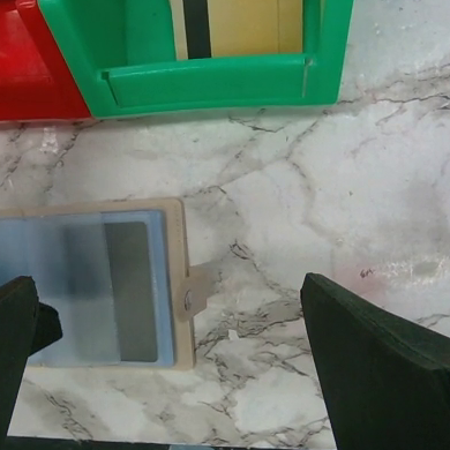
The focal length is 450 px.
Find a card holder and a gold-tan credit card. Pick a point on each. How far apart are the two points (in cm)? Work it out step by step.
Card holder: at (44, 283), depth ~ 28.3 cm
Gold-tan credit card: at (235, 0), depth ~ 22.8 cm
Offset across the image ~ 18.8 cm
Depth offset = 28.3 - 22.8 = 5.5 cm
Distance = sqrt(offset across the image**2 + depth offset**2) = sqrt(18.8**2 + 5.5**2) = 19.6 cm
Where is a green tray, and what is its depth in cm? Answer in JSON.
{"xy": [195, 77], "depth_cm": 20.6}
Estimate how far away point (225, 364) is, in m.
0.271
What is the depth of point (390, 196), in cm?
23.7
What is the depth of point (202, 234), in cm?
26.2
